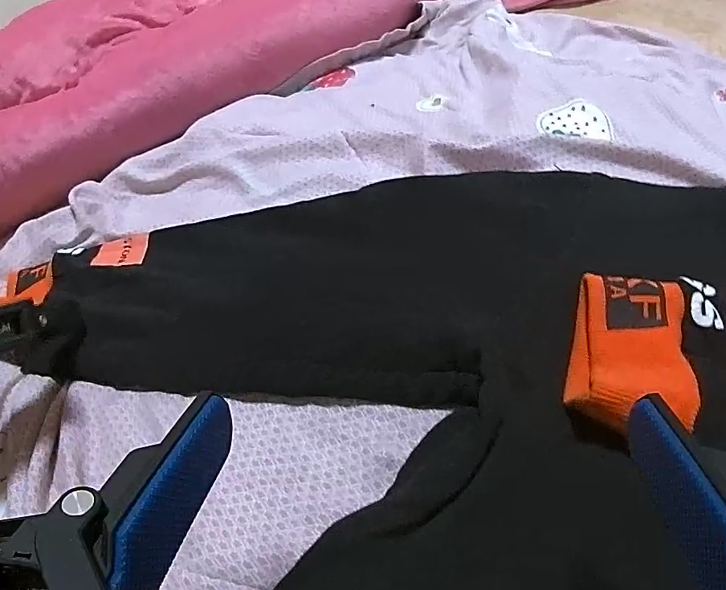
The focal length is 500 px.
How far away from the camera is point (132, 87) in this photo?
1.312ft

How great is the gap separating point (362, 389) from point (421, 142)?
0.18 m

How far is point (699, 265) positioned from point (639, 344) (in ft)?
0.23

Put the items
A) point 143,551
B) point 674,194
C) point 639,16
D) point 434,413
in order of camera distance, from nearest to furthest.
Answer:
point 143,551 → point 434,413 → point 674,194 → point 639,16

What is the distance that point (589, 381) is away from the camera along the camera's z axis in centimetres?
18.6

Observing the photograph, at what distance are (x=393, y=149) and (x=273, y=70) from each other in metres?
0.23

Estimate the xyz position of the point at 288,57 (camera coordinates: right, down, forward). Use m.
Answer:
(-0.085, -0.249, 0.477)

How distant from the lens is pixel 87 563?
0.06 metres

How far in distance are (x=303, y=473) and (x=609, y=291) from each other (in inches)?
6.26

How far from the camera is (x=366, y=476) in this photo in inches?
7.47

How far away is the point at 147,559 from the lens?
7.2cm

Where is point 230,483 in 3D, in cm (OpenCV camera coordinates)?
(-5.6, 7.7, 18.7)

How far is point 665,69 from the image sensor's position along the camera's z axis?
40.8 centimetres

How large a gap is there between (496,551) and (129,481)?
12.4cm

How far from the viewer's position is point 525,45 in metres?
0.49

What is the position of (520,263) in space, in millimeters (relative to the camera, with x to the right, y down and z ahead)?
(79, -15, 238)

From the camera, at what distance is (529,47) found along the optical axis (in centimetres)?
47.6

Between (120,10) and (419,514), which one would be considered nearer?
(419,514)

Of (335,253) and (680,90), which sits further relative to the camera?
(680,90)

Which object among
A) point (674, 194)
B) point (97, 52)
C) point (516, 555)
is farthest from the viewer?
point (97, 52)

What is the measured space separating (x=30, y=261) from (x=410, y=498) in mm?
327

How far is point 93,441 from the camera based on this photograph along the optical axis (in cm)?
20.5

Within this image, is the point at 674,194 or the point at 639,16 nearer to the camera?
the point at 674,194
